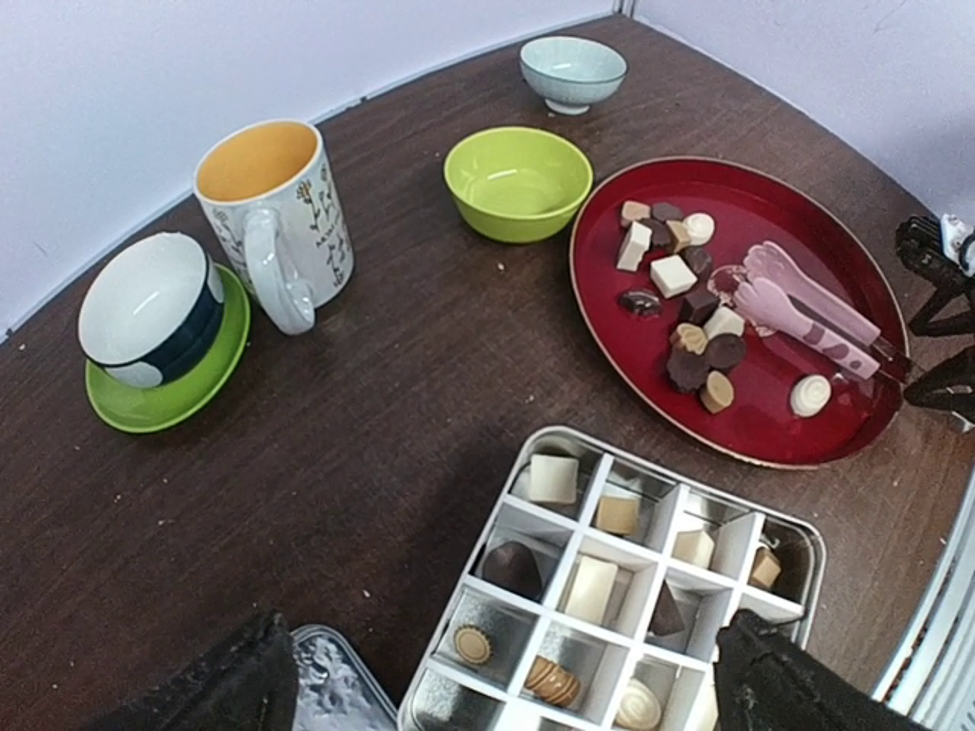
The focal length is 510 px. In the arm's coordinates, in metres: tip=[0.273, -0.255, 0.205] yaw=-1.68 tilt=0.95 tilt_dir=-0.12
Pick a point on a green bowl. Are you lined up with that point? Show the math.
Green bowl: pixel (520, 181)
Going straight down, the gripper lands at: (498, 648)
Offset right in the picture ≈ 0.015 m
Offset up in the picture ≈ 0.353 m
Picture right, in the arm's axes = (cos(yaw), sin(yaw)) = (cos(-1.68), sin(-1.68)) = (-0.109, -0.994)
Picture up, in the arm's axes = (-sin(yaw), cos(yaw)) = (0.994, -0.109)
Move = offset right * picture right + offset up * picture up = 0.015 * (-0.109, -0.994) + 0.353 * (0.994, -0.109) = (0.349, -0.053) m
New position = tip + move = (0.273, -0.255) + (0.349, -0.053) = (0.622, -0.308) m
Distance to move = sqrt(0.349^2 + (-0.053)^2) = 0.353 m
Lined up (within 0.02 m)? 0.353 >= 0.02, so no
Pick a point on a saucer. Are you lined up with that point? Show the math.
Saucer: pixel (130, 410)
Going straight down, the gripper lands at: (498, 648)
Offset right in the picture ≈ -0.270 m
Offset up in the picture ≈ 0.130 m
Picture right, in the arm's axes = (cos(yaw), sin(yaw)) = (cos(-1.68), sin(-1.68)) = (-0.109, -0.994)
Picture up, in the arm's axes = (-sin(yaw), cos(yaw)) = (0.994, -0.109)
Move = offset right * picture right + offset up * picture up = -0.270 * (-0.109, -0.994) + 0.130 * (0.994, -0.109) = (0.159, 0.254) m
New position = tip + move = (0.273, -0.255) + (0.159, 0.254) = (0.432, -0.001) m
Distance to move = sqrt(0.159^2 + 0.254^2) = 0.300 m
Lined up (within 0.02 m)? 0.300 >= 0.02, so no
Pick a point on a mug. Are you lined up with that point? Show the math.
Mug: pixel (279, 151)
Going straight down, the gripper lands at: (498, 648)
Offset right in the picture ≈ -0.154 m
Offset up in the picture ≈ 0.286 m
Picture right, in the arm's axes = (cos(yaw), sin(yaw)) = (cos(-1.68), sin(-1.68)) = (-0.109, -0.994)
Picture up, in the arm's axes = (-sin(yaw), cos(yaw)) = (0.994, -0.109)
Move = offset right * picture right + offset up * picture up = -0.154 * (-0.109, -0.994) + 0.286 * (0.994, -0.109) = (0.301, 0.122) m
New position = tip + move = (0.273, -0.255) + (0.301, 0.122) = (0.574, -0.133) m
Distance to move = sqrt(0.301^2 + 0.122^2) = 0.325 m
Lined up (within 0.02 m)? 0.325 >= 0.02, so no
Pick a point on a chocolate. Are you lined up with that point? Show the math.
Chocolate: pixel (725, 351)
Going straight down, the gripper lands at: (498, 648)
Offset right in the picture ≈ 0.157 m
Offset up in the picture ≈ 0.185 m
Picture right, in the arm's axes = (cos(yaw), sin(yaw)) = (cos(-1.68), sin(-1.68)) = (-0.109, -0.994)
Picture up, in the arm's axes = (-sin(yaw), cos(yaw)) = (0.994, -0.109)
Move = offset right * picture right + offset up * picture up = 0.157 * (-0.109, -0.994) + 0.185 * (0.994, -0.109) = (0.167, -0.176) m
New position = tip + move = (0.273, -0.255) + (0.167, -0.176) = (0.440, -0.431) m
Distance to move = sqrt(0.167^2 + (-0.176)^2) = 0.243 m
Lined up (within 0.02 m)? 0.243 >= 0.02, so no
